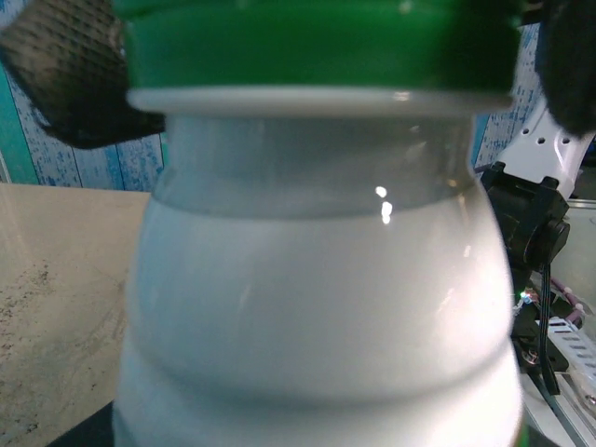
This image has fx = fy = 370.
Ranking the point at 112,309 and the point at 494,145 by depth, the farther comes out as the point at 494,145.
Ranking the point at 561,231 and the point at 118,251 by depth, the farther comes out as the point at 118,251.
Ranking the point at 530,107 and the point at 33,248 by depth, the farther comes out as the point at 530,107.
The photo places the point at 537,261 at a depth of 0.335 m.
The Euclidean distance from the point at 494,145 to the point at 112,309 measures 0.621 m.
